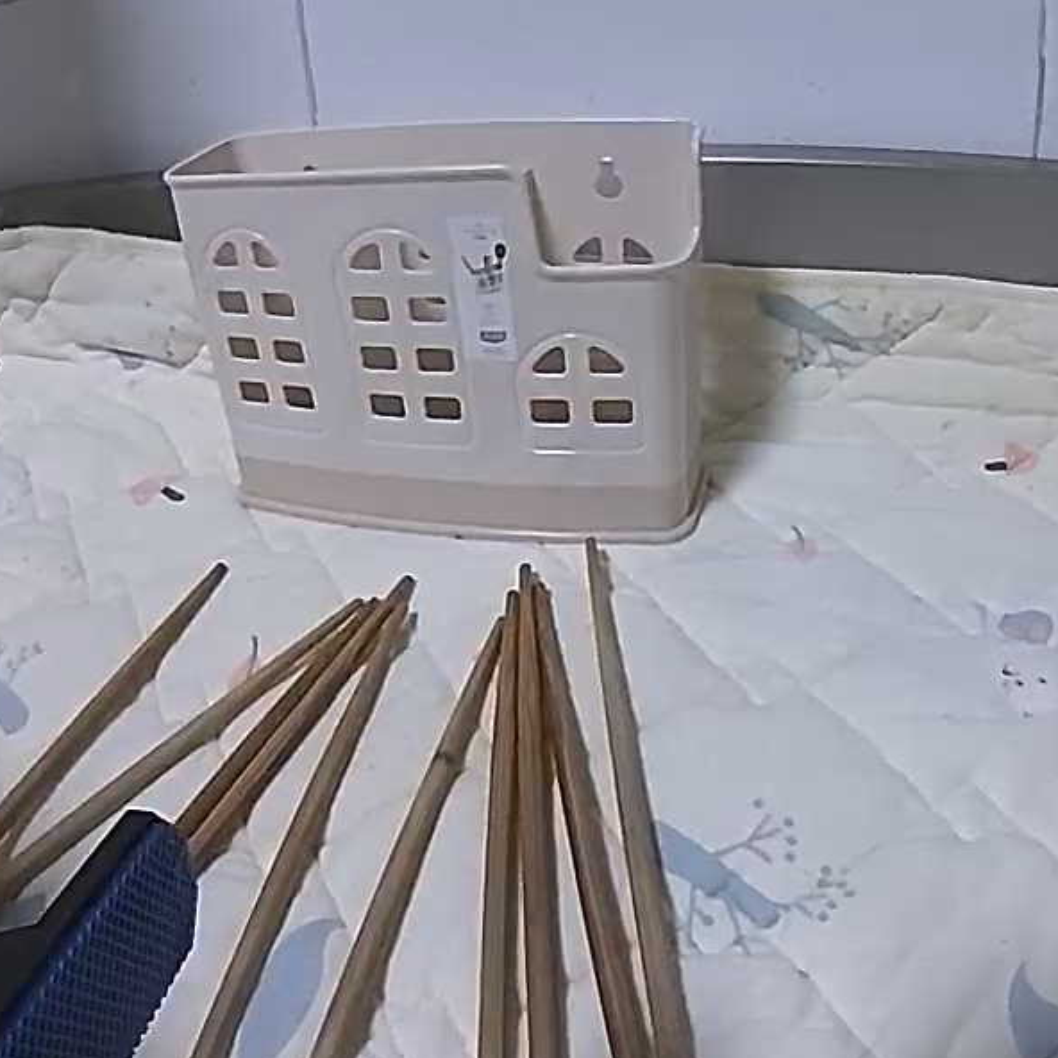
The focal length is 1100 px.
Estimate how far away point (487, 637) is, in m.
0.360
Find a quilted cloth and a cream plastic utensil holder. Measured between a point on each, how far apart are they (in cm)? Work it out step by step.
Quilted cloth: at (1024, 565), depth ~ 38.5 cm
Cream plastic utensil holder: at (449, 324), depth ~ 37.3 cm
Gap across the image ~ 22.3 cm
Depth gap = 38.5 - 37.3 = 1.2 cm
Distance = sqrt(gap across the image**2 + depth gap**2) = sqrt(22.3**2 + 1.2**2) = 22.3 cm
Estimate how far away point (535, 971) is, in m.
0.250
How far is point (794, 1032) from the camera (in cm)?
23.5
